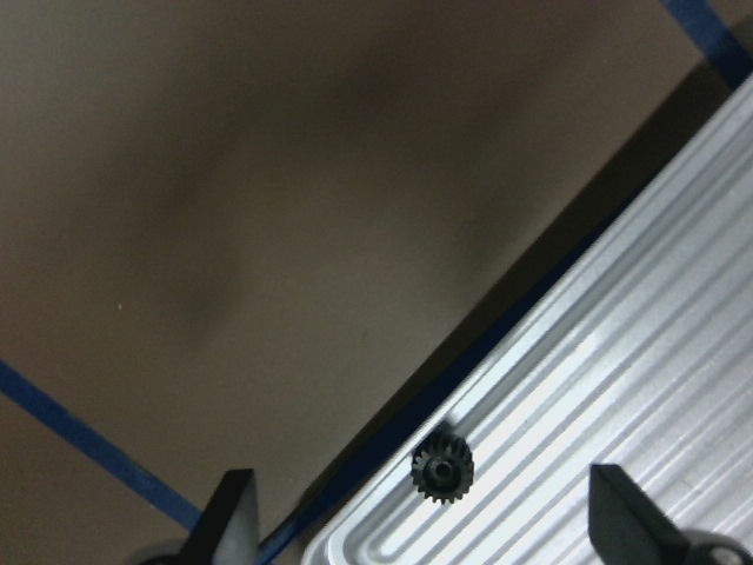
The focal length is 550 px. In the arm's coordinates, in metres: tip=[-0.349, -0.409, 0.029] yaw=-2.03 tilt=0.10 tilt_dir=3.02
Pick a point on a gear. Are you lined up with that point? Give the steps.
Gear: pixel (442, 462)
Where the gripper would land: (408, 420)
Error right in the picture ≈ 0.012 m
Error up in the picture ≈ -0.010 m
Picture right, in the arm's axes = (cos(yaw), sin(yaw)) = (cos(-2.03), sin(-2.03)) = (-0.443, -0.896)
Picture up, in the arm's axes = (-sin(yaw), cos(yaw)) = (0.896, -0.443)
Move = error right × picture right + error up × picture up = 0.012 × (-0.443, -0.896) + (-0.010) × (0.896, -0.443) = (-0.014, -0.006) m
Goal = tip + move = (-0.349, -0.409) + (-0.014, -0.006) = (-0.363, -0.415) m
Length of the move = √((-0.014)² + (-0.006)²) = 0.015 m
Lined up (within 0.02 m)? 0.015 < 0.02, so yes
